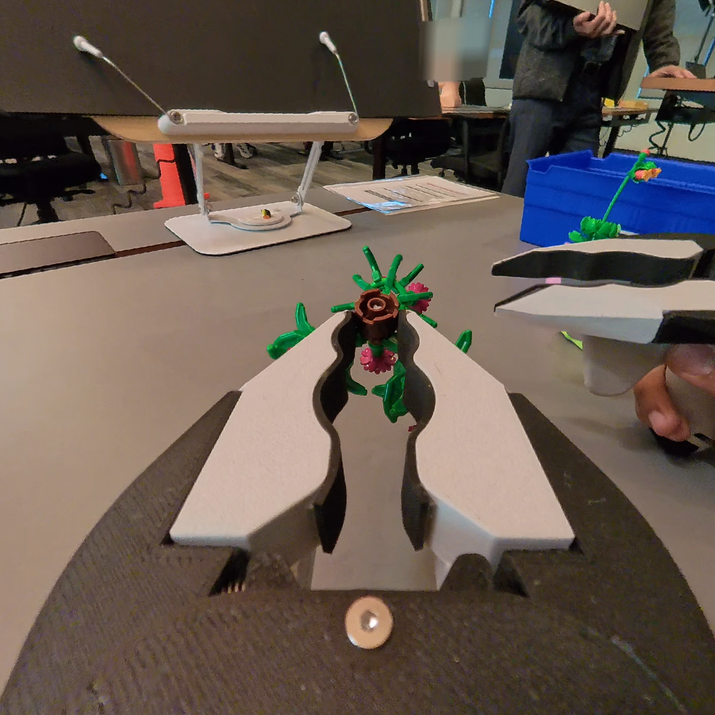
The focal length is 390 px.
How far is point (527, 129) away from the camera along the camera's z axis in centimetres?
152.5

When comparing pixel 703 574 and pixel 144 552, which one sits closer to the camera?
pixel 144 552

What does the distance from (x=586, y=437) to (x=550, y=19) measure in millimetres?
1665

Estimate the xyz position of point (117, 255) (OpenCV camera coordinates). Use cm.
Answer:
(-28.2, -12.1, 47.7)

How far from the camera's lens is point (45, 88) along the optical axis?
1.160 ft

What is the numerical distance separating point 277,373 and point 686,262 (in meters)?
0.20

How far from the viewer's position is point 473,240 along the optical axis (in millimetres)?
550

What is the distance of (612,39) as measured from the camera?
1299 mm

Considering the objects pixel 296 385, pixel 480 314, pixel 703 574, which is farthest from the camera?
pixel 480 314

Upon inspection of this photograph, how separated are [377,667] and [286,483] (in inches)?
1.33

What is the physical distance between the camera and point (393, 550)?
185mm

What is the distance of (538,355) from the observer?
320 mm

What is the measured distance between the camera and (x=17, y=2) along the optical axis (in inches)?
13.36

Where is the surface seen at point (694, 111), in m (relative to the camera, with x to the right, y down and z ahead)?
(1.338, -0.978, 1.490)

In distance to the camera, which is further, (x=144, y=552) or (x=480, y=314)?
(x=480, y=314)

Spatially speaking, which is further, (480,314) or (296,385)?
(480,314)

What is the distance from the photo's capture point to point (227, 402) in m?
0.09

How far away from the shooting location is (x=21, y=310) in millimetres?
359

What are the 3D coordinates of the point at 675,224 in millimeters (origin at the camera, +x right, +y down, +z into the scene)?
(343, -144, 407)

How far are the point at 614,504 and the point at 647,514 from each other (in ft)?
0.59

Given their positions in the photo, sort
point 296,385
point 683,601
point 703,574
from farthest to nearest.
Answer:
point 703,574 → point 296,385 → point 683,601

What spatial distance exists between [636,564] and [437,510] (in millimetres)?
31

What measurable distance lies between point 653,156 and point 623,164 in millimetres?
4446
